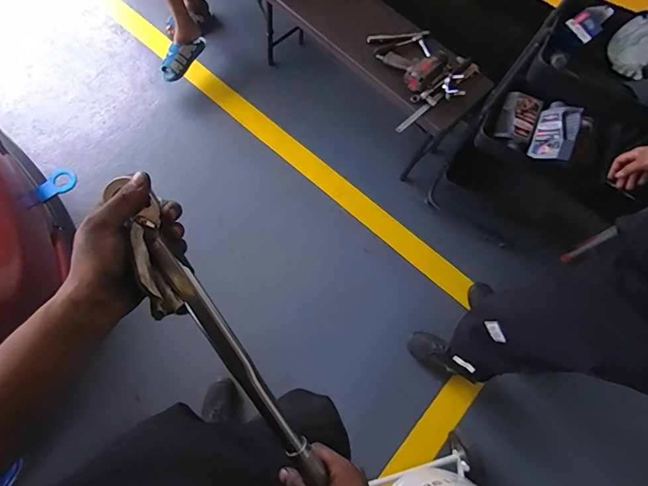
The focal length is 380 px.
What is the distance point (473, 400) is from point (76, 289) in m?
1.324

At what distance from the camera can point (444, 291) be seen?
144.3 cm

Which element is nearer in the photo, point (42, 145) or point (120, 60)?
point (42, 145)

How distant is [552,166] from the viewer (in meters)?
1.344

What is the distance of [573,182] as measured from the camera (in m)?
1.315

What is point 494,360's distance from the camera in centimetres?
102.5

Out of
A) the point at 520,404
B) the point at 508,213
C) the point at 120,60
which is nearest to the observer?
the point at 520,404

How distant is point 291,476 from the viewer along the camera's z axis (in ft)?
1.458

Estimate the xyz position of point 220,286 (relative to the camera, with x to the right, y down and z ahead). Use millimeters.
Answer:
(-433, 179, 1551)

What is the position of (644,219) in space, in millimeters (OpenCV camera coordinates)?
(599, -45, 786)

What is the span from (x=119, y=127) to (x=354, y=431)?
1.547 metres

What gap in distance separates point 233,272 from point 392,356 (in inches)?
27.51

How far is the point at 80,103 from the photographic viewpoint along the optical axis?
157.8 cm

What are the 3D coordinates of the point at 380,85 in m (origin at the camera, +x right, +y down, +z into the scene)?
(0.184, -0.529, 1.311)

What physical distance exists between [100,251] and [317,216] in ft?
4.226

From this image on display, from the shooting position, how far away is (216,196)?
5.274 ft

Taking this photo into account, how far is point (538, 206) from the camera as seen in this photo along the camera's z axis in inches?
55.45

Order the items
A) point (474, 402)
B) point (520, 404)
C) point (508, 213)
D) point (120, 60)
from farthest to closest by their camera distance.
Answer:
point (120, 60) > point (508, 213) > point (474, 402) > point (520, 404)

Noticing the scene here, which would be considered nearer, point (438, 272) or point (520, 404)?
point (520, 404)

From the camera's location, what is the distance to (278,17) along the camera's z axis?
1603mm

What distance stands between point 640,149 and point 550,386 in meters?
0.622

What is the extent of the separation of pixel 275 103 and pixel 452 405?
1.445 meters

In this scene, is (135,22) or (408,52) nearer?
(408,52)
